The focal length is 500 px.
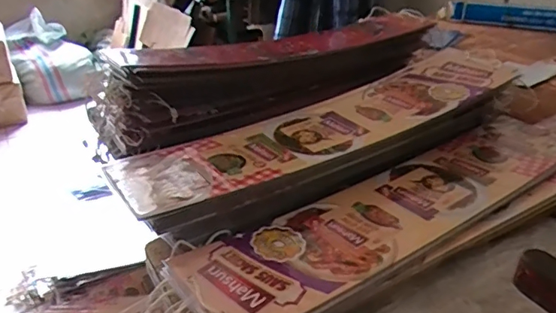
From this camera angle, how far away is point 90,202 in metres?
2.312

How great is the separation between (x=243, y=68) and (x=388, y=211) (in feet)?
0.965

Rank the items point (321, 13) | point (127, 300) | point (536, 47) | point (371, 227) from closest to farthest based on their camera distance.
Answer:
point (371, 227)
point (536, 47)
point (127, 300)
point (321, 13)

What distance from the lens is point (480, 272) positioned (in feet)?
1.667

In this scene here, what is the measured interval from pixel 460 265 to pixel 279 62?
14.98 inches

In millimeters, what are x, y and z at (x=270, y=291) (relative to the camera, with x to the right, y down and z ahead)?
(-7, 118, 434)

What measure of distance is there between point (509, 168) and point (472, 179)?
6.3cm

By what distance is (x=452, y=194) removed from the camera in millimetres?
582

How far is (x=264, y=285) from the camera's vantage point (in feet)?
1.446

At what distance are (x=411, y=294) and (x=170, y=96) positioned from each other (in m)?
0.390

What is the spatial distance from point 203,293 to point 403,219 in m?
0.236

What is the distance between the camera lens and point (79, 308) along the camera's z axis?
157.5cm

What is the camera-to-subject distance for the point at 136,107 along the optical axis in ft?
2.210

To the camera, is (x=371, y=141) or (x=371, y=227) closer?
(x=371, y=227)

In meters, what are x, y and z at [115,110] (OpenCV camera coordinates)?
(-0.226, -0.063, 0.692)

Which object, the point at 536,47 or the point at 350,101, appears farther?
the point at 536,47

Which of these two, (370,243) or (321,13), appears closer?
(370,243)

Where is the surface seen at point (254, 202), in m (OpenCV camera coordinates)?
(-0.025, 0.049, 0.534)

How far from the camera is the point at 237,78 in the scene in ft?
2.367

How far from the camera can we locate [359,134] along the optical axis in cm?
61.2

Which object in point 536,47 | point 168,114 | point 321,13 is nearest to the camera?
point 168,114

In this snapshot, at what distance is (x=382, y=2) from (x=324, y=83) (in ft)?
5.247

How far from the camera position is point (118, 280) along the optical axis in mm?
1616
